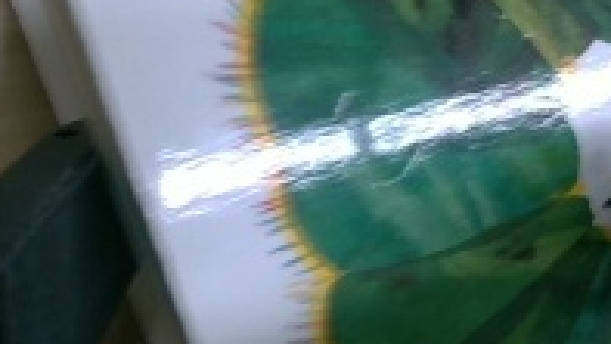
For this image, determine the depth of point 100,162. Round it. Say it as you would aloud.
three inches

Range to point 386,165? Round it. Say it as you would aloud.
four inches

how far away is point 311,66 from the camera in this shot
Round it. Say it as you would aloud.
four inches

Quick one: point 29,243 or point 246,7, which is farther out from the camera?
point 246,7

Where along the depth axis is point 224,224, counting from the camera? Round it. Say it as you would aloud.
four inches

